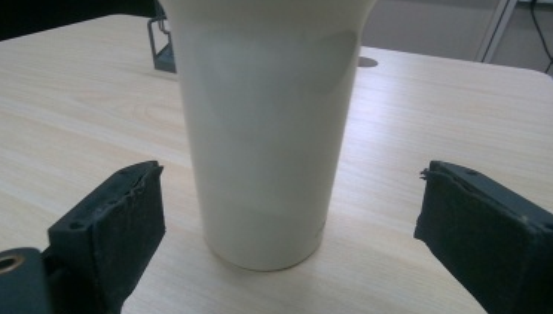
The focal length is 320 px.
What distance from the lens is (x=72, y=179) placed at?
237 millimetres

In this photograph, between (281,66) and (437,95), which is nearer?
(281,66)

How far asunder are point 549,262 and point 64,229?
9.5 centimetres

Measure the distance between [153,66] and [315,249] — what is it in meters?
0.350

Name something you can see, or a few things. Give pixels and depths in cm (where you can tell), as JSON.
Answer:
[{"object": "tumbler", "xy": [266, 116], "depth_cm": 12.5}, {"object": "rack", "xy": [162, 49]}]

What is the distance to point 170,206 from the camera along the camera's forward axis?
0.221 m

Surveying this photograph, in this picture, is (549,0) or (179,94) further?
(549,0)

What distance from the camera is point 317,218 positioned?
176mm

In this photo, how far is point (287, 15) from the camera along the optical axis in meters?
0.102

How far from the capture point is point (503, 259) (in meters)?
0.074

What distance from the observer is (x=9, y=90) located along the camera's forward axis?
0.359m

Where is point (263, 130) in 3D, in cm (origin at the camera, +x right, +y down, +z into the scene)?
(-0.5, -1.1, 12.9)

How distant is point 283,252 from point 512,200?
0.118 metres

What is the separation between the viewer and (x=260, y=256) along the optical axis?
0.574ft

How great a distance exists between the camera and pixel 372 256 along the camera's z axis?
0.197 m

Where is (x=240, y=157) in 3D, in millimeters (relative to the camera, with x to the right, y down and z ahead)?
(-16, 0, 138)

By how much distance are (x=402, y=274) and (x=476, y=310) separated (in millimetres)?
38
